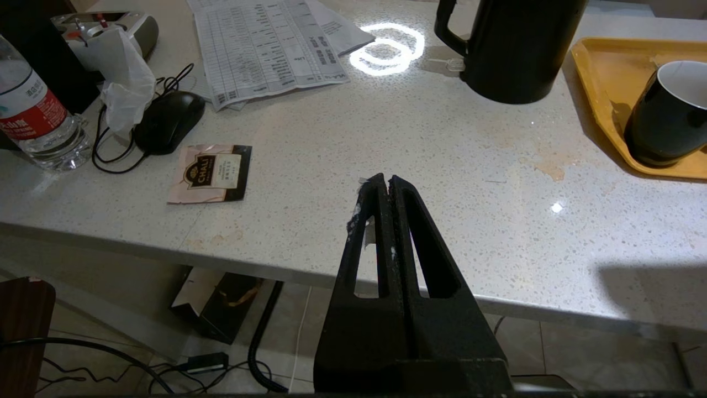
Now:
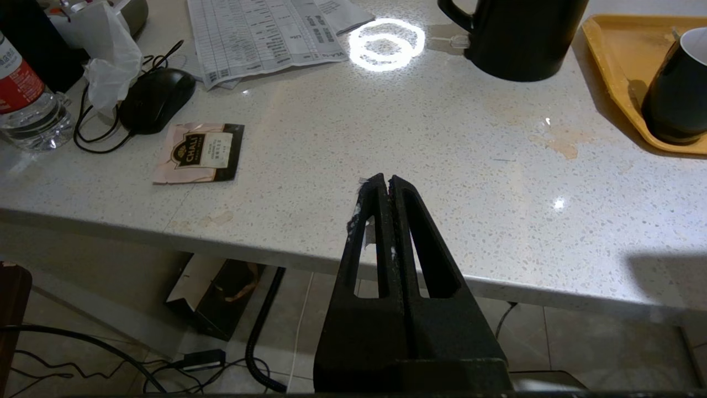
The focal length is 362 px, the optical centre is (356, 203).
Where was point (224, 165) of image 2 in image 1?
[234, 185]
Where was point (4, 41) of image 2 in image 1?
[32, 73]
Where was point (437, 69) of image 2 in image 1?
[433, 91]
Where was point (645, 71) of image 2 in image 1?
[629, 94]
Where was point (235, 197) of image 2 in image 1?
[244, 216]
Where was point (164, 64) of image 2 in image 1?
[175, 86]
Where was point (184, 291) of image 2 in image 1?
[189, 296]
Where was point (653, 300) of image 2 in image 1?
[629, 316]
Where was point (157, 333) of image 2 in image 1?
[162, 336]
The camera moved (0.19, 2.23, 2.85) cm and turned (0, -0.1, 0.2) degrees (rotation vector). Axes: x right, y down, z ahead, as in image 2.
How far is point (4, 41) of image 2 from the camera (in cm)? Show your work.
Same point in image 1: (32, 73)
Lens distortion: small
Without the rotation = (32, 73) rotated by (0, 0.1, -0.2) degrees = (33, 74)
Parallax in y = 74 − 41 = 33 px
Pixels from centre = 74 − 203 = -129 px
Depth = (focal length × move down − pixels from centre × move ahead) ÷ parallax = (362 × 2.23 − (-129) × 2.85) ÷ 33 = (807.26 − (-367.65)) ÷ 33 = 1174.91 ÷ 33 = 35.6 cm
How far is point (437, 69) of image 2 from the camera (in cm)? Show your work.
Same point in image 1: (433, 91)
Lens distortion: small
Without the rotation = (433, 91) rotated by (0, 0.1, -0.2) degrees = (433, 91)
Parallax in y = 91 − 69 = 22 px
Pixels from centre = 91 − 203 = -112 px
Depth = (focal length × move down − pixels from centre × move ahead) ÷ parallax = (362 × 2.23 − (-112) × 2.85) ÷ 22 = (807.26 − (-319.2)) ÷ 22 = 1126.46 ÷ 22 = 51.2 cm
